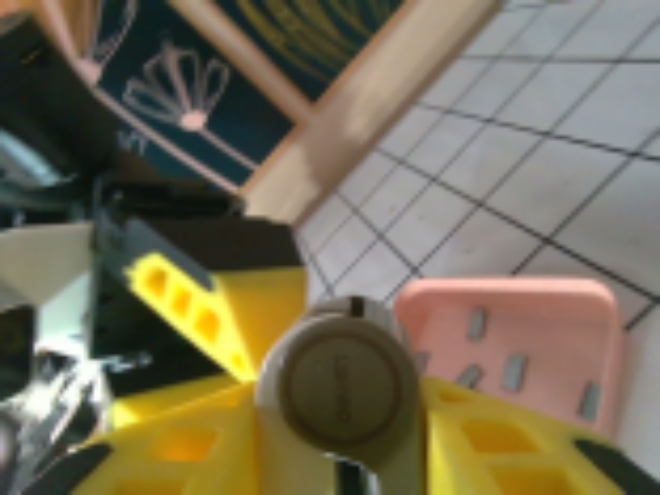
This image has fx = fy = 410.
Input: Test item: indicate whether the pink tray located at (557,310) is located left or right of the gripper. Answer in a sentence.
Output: Aligning the TCP with the pink tray located at (557,310) requires a shift to the right.
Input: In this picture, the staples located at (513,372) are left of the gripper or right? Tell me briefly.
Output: The staples located at (513,372) lie to the gripper's right.
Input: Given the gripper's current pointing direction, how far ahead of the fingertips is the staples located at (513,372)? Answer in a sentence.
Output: The forward distance from the fingertips along the approach axis to the staples located at (513,372) is 16.5 cm.
